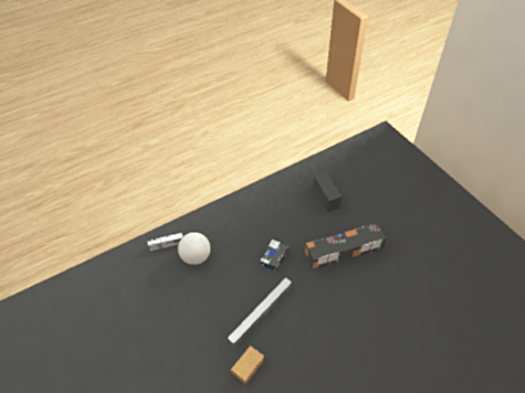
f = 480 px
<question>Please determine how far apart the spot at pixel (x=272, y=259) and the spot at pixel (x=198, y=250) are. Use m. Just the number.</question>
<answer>0.156</answer>
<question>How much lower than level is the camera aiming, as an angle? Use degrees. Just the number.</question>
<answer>51</answer>
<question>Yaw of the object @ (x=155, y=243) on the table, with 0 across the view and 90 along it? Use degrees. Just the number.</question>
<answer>15</answer>
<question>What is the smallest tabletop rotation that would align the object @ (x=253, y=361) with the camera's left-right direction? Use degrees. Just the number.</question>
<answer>52</answer>
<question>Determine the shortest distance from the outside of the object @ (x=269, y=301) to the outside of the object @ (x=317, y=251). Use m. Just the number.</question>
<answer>0.061</answer>
